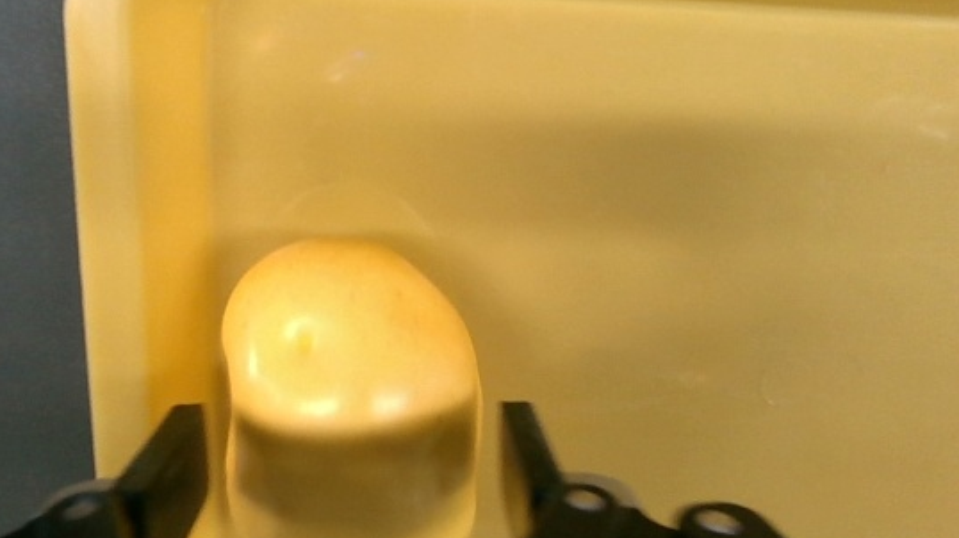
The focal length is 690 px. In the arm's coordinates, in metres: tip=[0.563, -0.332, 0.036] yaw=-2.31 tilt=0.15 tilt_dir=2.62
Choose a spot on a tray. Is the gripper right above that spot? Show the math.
Tray: at (647, 113)
Where the gripper would land: (354, 462)
Error right in the picture ~ 0.080 m
Error up in the picture ~ 0.077 m
Picture right, in the arm's axes = (cos(yaw), sin(yaw)) = (cos(-2.31), sin(-2.31)) = (-0.674, -0.739)
Picture up, in the arm's axes = (-sin(yaw), cos(yaw)) = (0.739, -0.674)
Move = error right * picture right + error up * picture up = 0.080 * (-0.674, -0.739) + 0.077 * (0.739, -0.674) = (0.003, -0.111) m
Goal = tip + move = (0.563, -0.332) + (0.003, -0.111) = (0.566, -0.443) m
Distance to move = sqrt(0.003**2 + (-0.111)**2) = 0.111 m
Lined up (within 0.02 m)? 0.111 >= 0.02, so no
